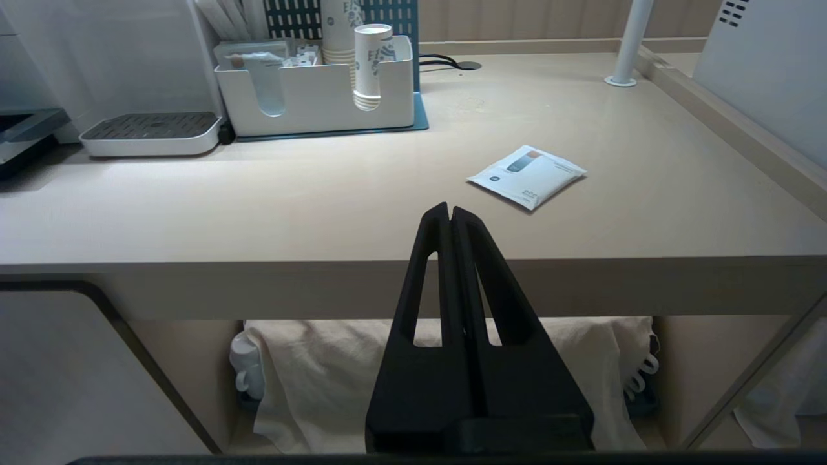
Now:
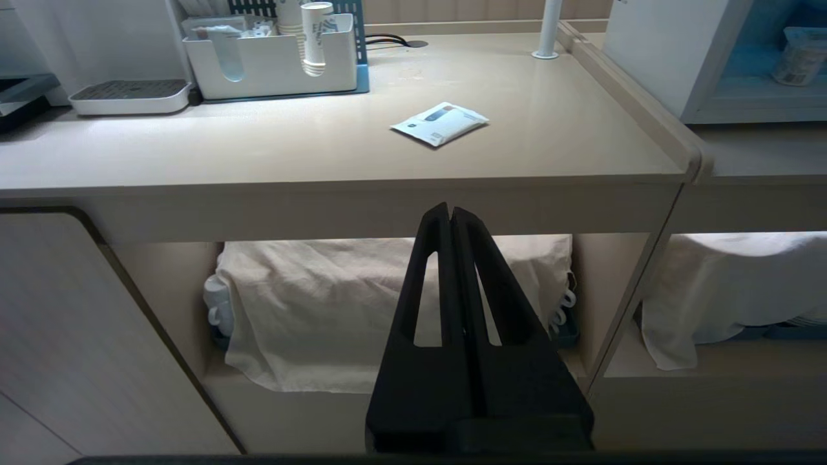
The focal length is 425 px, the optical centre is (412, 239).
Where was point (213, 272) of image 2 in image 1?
[240, 327]
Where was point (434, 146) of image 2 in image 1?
[529, 209]
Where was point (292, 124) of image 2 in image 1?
[345, 172]
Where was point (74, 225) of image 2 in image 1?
[84, 302]
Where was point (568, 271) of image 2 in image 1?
[651, 333]
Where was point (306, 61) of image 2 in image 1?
[357, 92]
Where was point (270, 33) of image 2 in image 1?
[316, 61]
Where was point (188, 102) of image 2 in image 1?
[219, 140]
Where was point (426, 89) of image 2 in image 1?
[494, 125]
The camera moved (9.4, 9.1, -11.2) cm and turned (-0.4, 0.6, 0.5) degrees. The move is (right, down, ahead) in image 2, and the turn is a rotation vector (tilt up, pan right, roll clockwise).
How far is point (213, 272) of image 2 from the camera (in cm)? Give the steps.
In image 1: (240, 327)
Lens distortion: small
With the camera's turn undone = (240, 327) rotated by (0.4, -0.6, -0.5) degrees = (236, 326)
Shift in y = 326 - 272 = 54 px
Pixels from centre = 326 - 239 = 87 px
Depth = (focal length × move down - pixels from centre × move ahead) / shift = (425 × 9.1 - 87 × (-11.2)) / 54 = (3867.5 - (-974.4)) / 54 = 4841.9 / 54 = 89.7 cm
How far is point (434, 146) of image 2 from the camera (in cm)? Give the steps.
In image 1: (529, 209)
Lens distortion: small
With the camera's turn undone = (529, 209) rotated by (0.4, -0.6, -0.5) degrees = (524, 205)
Shift in x = 524 - 434 = 90 px
Pixels from centre = 524 - 412 = 112 px
Depth = (focal length × move right - pixels from centre × move ahead) / shift = (425 × 9.4 - 112 × (-11.2)) / 90 = (3995 - (-1254.4)) / 90 = 5249.4 / 90 = 58.3 cm
